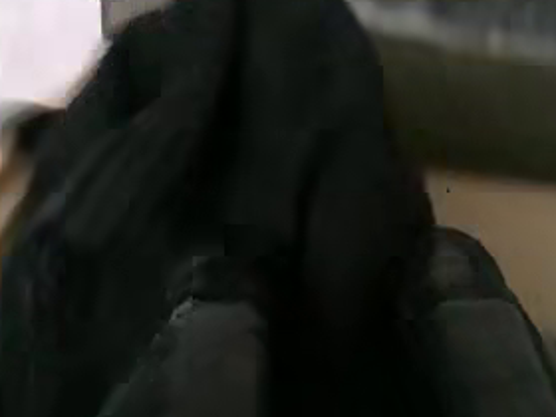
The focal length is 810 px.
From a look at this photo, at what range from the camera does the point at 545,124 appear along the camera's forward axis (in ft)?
1.01

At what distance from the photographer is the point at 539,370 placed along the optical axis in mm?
68

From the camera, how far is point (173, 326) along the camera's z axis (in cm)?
7.4

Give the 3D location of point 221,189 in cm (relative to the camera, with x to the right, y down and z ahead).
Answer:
(-0.7, -0.2, 10.4)

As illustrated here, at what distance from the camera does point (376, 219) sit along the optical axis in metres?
0.10

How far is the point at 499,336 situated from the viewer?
71 millimetres

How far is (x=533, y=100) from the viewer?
1.007 feet

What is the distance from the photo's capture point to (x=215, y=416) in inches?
2.41

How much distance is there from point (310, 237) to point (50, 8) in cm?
44.6

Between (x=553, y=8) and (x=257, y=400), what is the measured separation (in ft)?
0.87

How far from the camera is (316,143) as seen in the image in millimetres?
102

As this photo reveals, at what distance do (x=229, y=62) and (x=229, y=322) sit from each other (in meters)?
0.05

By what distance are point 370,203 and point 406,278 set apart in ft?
0.04

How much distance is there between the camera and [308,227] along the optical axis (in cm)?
9.6

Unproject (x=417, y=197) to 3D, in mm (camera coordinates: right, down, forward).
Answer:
(18, -1, 105)

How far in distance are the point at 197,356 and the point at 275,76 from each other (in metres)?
0.05

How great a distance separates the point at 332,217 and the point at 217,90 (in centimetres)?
2.6

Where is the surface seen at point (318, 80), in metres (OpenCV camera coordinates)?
(0.005, -0.017, 0.106)
